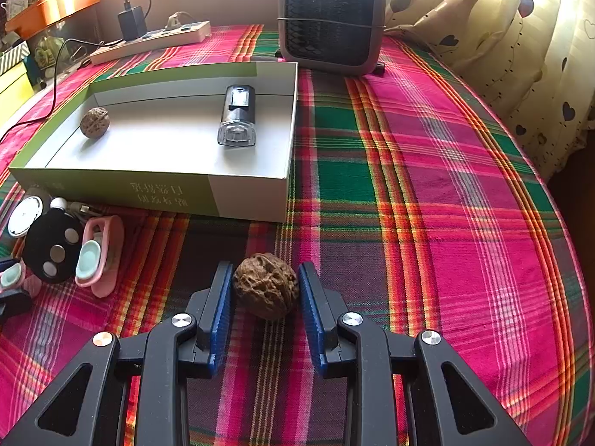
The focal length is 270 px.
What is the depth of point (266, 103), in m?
0.23
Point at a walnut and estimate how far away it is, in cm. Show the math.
Location: (266, 284)
Edge pixels: (242, 261), (290, 310)
Size in pixels = √((290 − 242)² + (310 − 261)²) = 69 px
Actual size ≈ 2.9 cm
Distance from the camera = focal length × actual size ÷ size in pixels = 270 × 2.9 ÷ 69 = 11.3 cm
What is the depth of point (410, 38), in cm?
39.3
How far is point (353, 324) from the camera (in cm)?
7.4
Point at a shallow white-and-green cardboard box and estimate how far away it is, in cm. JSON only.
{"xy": [158, 155], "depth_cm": 19.0}
